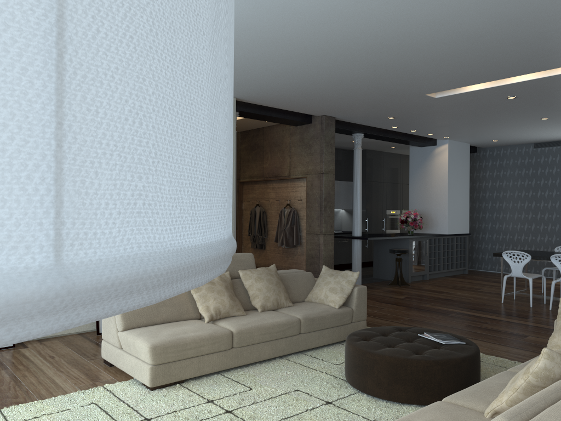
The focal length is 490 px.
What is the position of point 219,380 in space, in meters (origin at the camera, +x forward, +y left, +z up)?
(3.93, 0.49, -1.38)

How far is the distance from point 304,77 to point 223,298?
283 cm

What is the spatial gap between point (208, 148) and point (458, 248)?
37.9ft

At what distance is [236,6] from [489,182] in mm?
9612

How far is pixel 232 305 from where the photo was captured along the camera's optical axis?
4.56m

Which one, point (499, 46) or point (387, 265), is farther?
point (387, 265)

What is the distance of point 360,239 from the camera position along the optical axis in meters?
8.91

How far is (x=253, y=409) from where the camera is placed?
3366mm

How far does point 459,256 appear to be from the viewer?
11133 mm

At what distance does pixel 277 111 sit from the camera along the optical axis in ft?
25.4

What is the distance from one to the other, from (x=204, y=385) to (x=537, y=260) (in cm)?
619

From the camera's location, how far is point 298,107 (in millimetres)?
7490

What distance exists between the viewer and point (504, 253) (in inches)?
297

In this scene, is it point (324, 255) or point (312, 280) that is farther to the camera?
point (324, 255)

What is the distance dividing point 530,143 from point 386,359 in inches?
366

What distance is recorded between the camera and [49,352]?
186 inches

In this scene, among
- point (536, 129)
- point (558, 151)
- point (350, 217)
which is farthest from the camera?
point (350, 217)

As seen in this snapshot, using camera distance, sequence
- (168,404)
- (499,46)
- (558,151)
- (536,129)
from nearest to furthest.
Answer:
(168,404), (499,46), (536,129), (558,151)

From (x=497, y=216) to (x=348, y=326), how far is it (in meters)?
7.89

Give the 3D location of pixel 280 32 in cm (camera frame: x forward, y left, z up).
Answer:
(435, 0, 160)

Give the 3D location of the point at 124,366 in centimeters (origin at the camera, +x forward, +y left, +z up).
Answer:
(401, 129, -129)

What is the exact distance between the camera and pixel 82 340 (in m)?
5.19

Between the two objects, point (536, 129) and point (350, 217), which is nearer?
point (536, 129)
